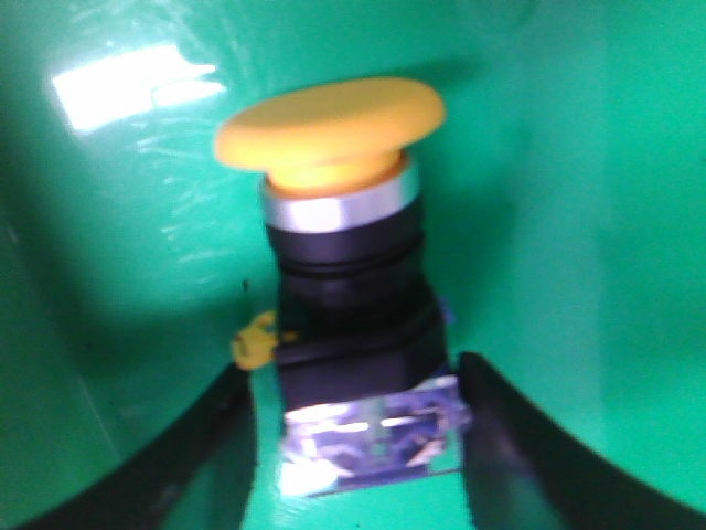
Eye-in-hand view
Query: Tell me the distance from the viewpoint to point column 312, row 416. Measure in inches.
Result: 4.0
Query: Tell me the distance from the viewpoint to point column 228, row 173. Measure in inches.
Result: 4.5
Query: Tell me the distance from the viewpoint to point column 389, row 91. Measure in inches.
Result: 3.8
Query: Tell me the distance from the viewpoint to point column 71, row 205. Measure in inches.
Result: 4.4
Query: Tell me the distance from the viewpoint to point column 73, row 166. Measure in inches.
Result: 4.3
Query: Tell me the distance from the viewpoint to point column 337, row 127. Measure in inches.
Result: 3.4
